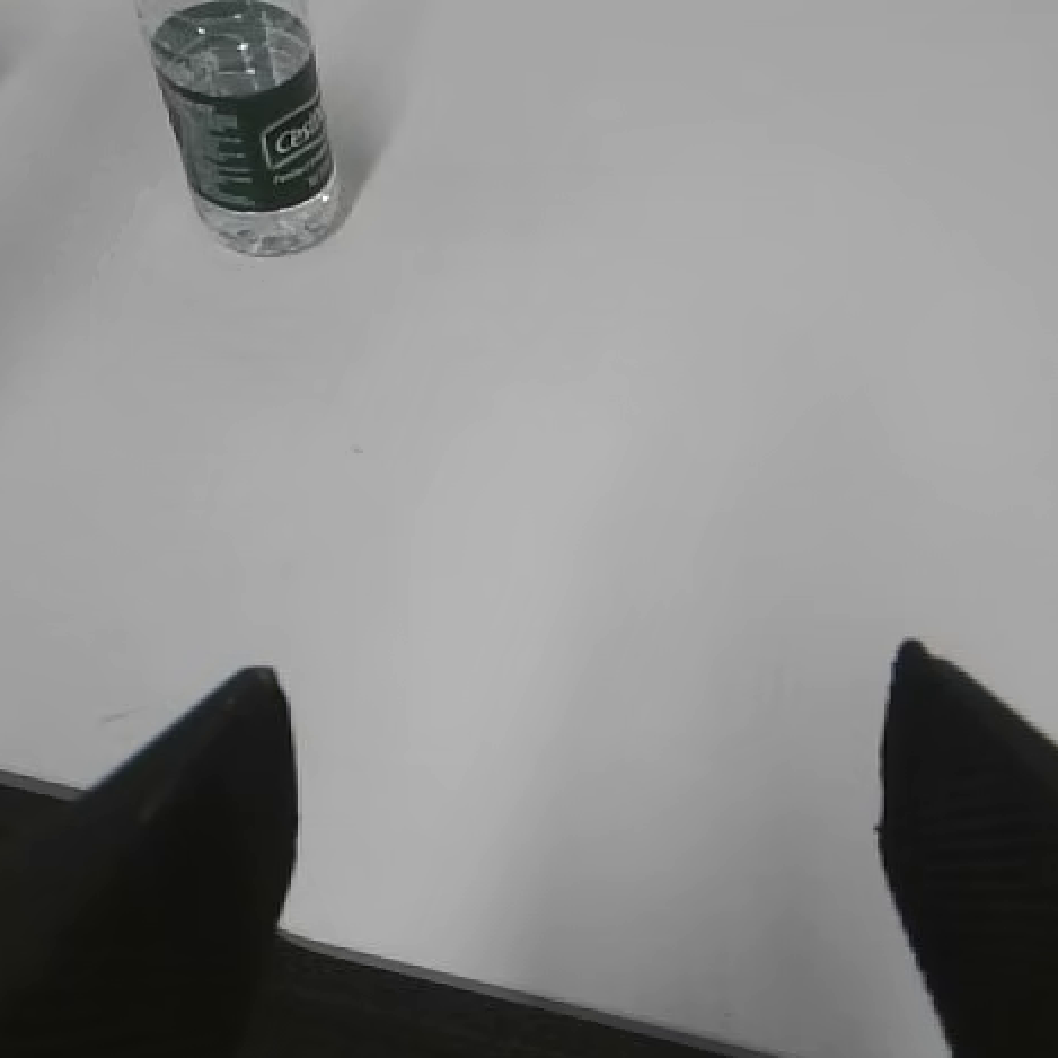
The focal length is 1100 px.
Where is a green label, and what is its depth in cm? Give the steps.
Location: (253, 147)
Opposite edges: (181, 149), (323, 124)
Size in the image = √((323 - 181)² + (149 - 124)²) = 144 px
Real size ≈ 5.3 cm
Distance from the camera = focal length × real size / size in the image = 1100 × 5.3 / 144 = 40.5 cm
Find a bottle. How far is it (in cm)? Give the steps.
Location: (233, 62)
Opposite edges: (176, 133), (320, 107)
Size in the image = √((320 - 176)² + (133 - 107)²) = 146 px
Real size ≈ 5.3 cm
Distance from the camera = focal length × real size / size in the image = 1100 × 5.3 / 146 = 39.9 cm
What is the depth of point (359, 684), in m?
0.351
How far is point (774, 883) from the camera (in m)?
0.323
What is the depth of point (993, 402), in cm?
43.3
